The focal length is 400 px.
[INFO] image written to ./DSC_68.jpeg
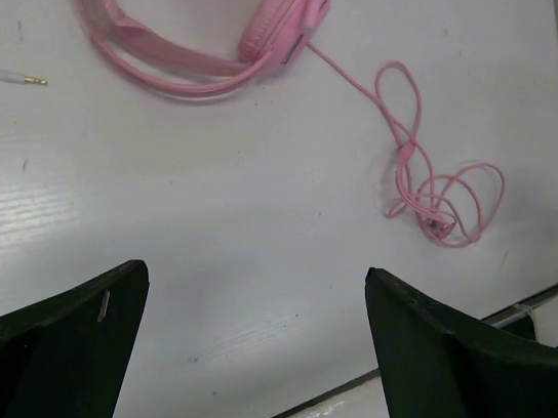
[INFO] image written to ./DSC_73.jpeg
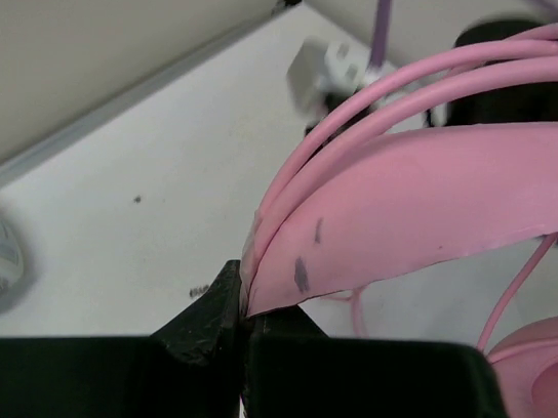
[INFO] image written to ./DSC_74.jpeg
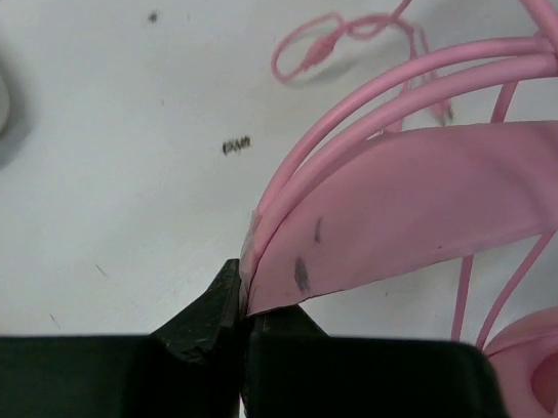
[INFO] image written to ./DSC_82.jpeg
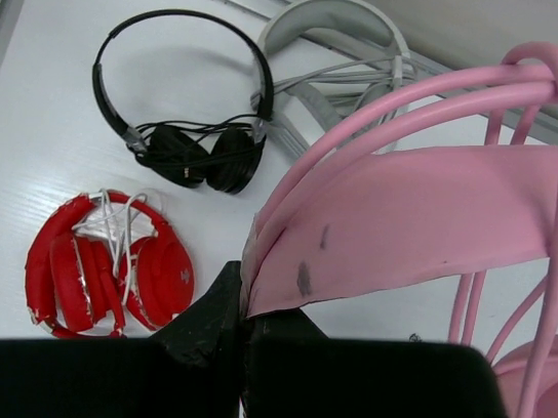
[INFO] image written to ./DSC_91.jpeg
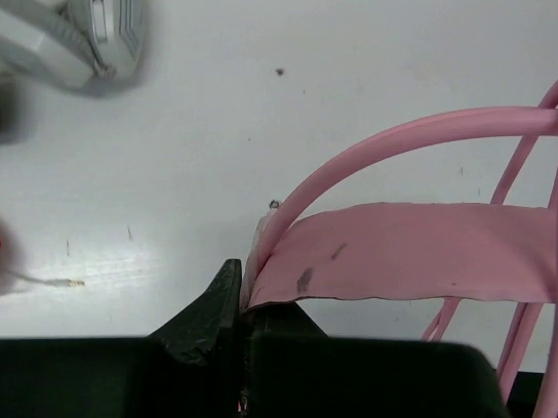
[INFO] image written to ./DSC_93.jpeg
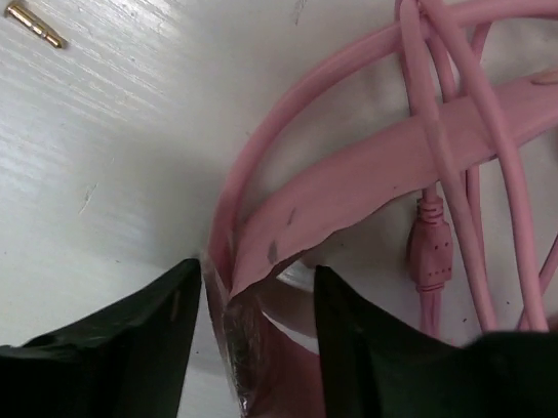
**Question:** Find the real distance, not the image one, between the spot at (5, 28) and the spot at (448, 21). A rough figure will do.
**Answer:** 5 inches.

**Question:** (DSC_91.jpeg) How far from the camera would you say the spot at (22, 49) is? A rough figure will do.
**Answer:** 14 inches.

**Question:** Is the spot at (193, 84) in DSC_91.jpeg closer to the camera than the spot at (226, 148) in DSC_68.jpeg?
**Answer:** Nope.

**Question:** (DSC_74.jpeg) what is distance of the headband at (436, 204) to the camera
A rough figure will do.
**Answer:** 4 inches.

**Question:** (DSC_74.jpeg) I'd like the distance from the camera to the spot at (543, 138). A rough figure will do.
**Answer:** 4 inches.

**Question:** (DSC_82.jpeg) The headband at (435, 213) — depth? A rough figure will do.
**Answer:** 4 inches.

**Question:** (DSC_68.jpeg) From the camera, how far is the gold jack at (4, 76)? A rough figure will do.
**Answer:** 12 inches.

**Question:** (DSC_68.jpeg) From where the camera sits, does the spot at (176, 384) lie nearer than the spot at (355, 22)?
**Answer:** Yep.

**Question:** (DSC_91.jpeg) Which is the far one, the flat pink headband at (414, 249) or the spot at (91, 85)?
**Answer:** The spot at (91, 85).

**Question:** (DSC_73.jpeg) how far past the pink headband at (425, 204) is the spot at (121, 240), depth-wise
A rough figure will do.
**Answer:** 18 inches.

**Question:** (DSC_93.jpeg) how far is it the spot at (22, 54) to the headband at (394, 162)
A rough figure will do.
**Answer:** 4 inches.

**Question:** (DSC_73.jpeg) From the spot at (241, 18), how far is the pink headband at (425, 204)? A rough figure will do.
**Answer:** 31 inches.

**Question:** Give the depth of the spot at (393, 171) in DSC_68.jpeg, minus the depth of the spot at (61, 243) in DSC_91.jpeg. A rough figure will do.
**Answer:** 3 inches.

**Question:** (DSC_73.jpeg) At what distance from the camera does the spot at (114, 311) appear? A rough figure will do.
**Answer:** 20 inches.

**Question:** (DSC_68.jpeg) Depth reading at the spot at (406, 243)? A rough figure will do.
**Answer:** 19 inches.

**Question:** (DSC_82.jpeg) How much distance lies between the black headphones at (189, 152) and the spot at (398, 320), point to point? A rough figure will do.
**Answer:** 13 inches.

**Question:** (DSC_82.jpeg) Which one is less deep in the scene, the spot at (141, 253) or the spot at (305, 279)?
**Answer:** The spot at (305, 279).

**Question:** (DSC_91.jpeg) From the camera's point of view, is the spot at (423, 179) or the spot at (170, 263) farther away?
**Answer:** The spot at (423, 179).

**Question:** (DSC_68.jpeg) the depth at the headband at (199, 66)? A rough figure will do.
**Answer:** 14 inches.

